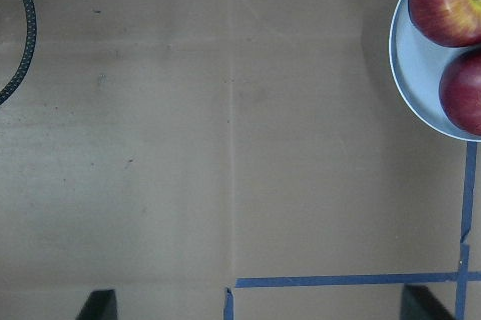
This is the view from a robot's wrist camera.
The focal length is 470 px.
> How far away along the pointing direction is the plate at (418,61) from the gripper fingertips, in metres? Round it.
0.28 metres.
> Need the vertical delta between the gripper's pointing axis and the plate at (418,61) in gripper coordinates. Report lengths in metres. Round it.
0.09 metres up.
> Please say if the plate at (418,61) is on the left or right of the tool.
Right.
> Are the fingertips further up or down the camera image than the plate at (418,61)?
Down.
